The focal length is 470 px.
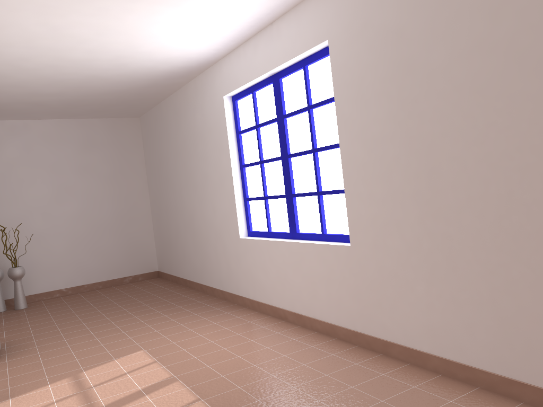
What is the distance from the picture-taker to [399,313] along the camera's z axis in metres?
2.94

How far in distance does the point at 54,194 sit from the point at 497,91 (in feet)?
19.9

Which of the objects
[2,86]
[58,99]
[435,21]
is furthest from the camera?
[58,99]

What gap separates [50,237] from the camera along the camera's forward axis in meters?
6.59

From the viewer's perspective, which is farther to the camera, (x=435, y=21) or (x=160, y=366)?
(x=160, y=366)

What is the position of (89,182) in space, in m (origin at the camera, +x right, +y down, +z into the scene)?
(-2.66, -0.31, 6.88)

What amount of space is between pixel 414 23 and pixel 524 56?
689 mm

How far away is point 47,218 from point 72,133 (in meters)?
1.26

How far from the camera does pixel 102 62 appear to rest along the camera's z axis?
4326 millimetres

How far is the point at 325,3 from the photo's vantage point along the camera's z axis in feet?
10.5

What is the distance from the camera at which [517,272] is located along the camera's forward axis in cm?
224

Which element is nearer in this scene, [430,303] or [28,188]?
[430,303]

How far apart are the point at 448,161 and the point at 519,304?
79 cm

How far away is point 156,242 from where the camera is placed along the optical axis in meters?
7.25

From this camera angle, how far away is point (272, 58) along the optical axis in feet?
12.6

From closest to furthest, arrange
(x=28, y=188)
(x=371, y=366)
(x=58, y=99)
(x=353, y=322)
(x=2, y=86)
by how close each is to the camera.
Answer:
(x=371, y=366) < (x=353, y=322) < (x=2, y=86) < (x=58, y=99) < (x=28, y=188)

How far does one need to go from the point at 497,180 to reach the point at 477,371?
102 cm

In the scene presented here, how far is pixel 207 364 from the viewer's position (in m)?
3.27

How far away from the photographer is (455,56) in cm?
239

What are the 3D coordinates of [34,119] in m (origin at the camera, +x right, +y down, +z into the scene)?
(-3.28, -1.17, 6.52)

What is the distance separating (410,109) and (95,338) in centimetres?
336

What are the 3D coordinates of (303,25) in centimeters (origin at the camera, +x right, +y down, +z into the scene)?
(23, -131, 345)

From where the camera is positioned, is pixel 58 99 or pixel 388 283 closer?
pixel 388 283
